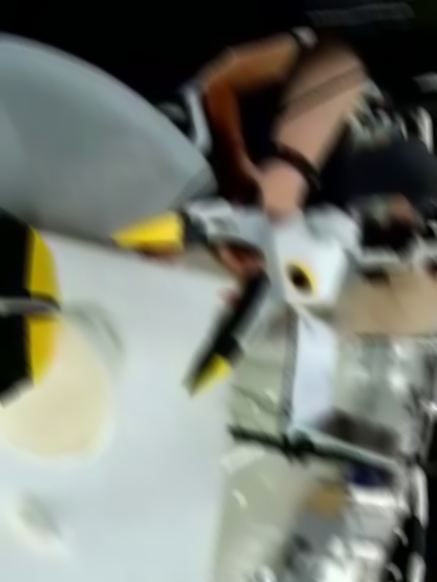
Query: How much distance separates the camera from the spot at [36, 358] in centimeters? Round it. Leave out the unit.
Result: 8
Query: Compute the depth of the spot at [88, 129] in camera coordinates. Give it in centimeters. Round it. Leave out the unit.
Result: 23
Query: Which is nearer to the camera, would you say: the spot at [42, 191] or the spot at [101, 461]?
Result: spot at [42, 191]
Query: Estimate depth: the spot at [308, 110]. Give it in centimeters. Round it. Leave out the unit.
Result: 29
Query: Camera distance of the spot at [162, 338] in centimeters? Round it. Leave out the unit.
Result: 46
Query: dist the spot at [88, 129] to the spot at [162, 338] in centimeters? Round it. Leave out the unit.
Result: 33
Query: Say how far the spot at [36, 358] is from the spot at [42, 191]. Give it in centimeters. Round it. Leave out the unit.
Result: 29
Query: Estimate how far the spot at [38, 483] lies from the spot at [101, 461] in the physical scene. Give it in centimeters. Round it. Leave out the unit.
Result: 11
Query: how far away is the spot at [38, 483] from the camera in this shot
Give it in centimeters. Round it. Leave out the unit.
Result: 25
